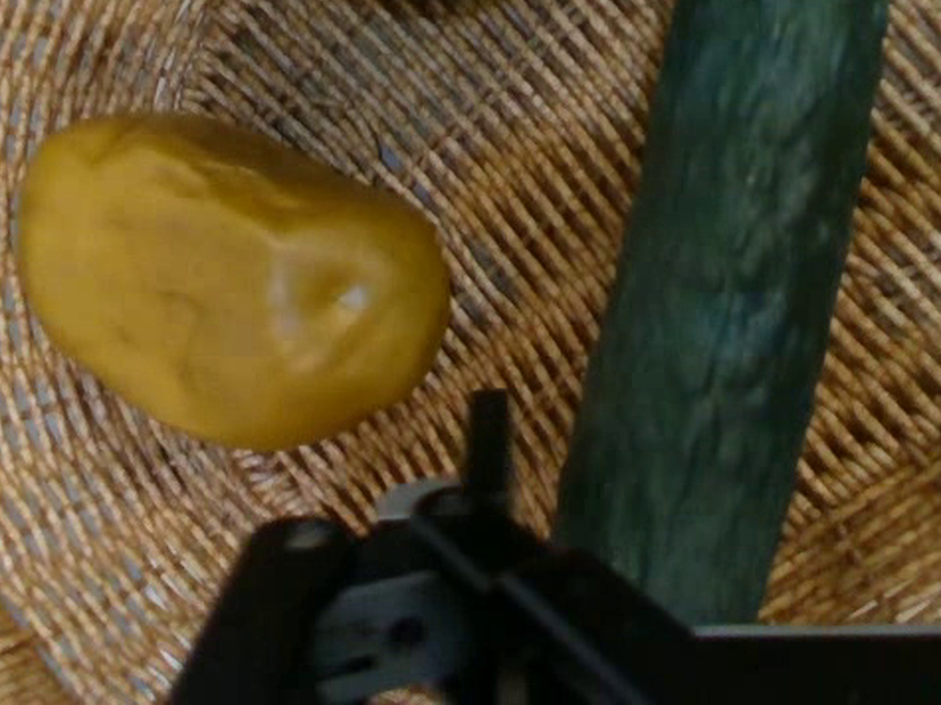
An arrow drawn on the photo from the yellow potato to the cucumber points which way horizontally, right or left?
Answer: right
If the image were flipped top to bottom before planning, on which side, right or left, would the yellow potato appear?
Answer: left
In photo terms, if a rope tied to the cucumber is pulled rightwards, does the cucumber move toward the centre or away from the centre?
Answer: away from the centre
